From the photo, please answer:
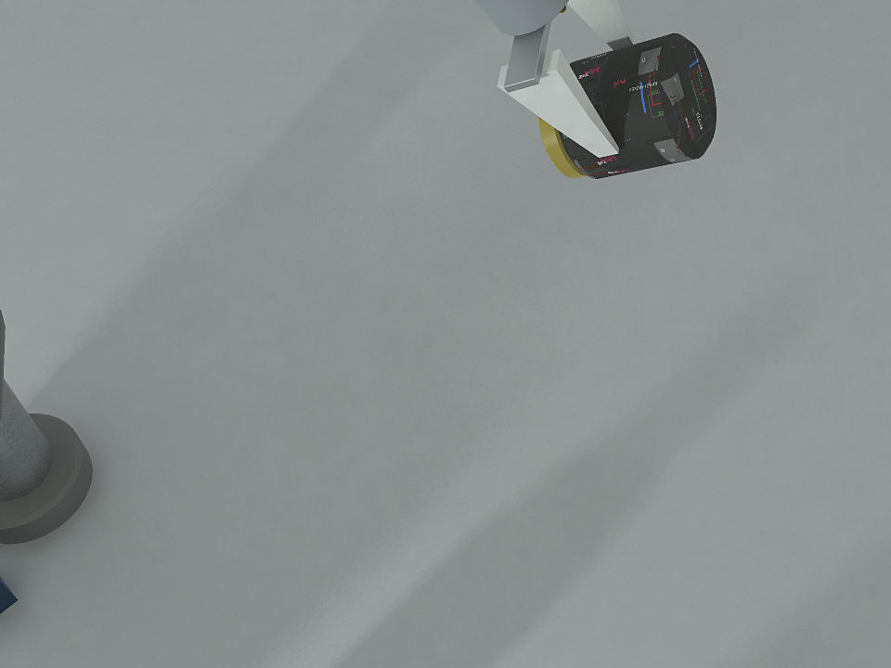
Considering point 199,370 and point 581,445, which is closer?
point 581,445

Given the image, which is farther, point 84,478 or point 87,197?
point 87,197

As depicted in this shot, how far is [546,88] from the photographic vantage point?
2.075 ft

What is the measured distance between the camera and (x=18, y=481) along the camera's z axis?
0.853 meters

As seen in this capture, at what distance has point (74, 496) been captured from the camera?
0.884 meters

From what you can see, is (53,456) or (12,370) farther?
(12,370)

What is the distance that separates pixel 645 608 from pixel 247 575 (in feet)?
1.064

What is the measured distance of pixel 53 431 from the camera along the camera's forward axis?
907 mm

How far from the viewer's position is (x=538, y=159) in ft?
3.717

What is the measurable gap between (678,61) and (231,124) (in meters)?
0.655

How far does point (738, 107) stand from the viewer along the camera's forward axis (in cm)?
116.6

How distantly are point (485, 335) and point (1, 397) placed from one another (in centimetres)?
43.2

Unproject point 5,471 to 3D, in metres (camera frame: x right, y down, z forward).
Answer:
(-0.357, 0.112, 0.836)

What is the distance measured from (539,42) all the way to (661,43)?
0.105 meters

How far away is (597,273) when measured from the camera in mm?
1029

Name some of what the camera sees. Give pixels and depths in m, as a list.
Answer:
- jar (641,109): 0.678 m

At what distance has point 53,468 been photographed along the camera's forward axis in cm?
88.3

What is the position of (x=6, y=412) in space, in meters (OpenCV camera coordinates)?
(-0.344, 0.061, 0.808)
